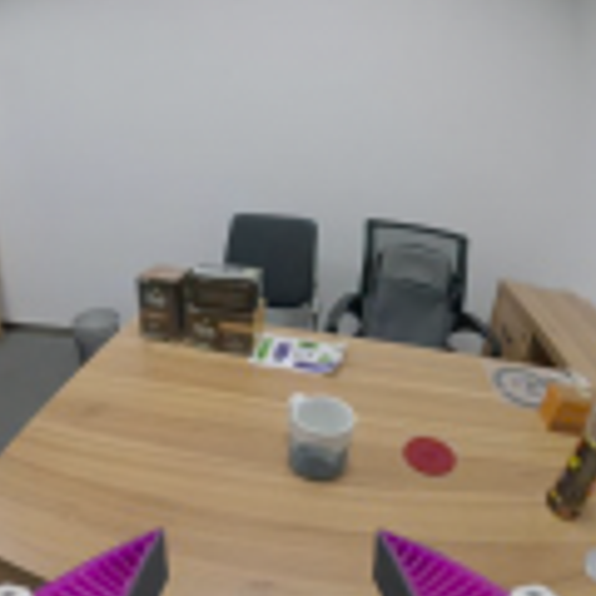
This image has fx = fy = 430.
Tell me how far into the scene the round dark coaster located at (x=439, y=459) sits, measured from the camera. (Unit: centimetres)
64.7 centimetres
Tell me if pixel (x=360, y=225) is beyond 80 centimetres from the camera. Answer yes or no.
Yes
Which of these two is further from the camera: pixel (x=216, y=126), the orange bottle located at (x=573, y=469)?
Pixel (x=216, y=126)
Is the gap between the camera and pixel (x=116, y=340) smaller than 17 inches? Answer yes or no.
No
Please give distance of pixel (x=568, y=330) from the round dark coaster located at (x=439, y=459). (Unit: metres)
0.954 metres
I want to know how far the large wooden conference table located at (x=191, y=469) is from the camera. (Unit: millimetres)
586 millimetres
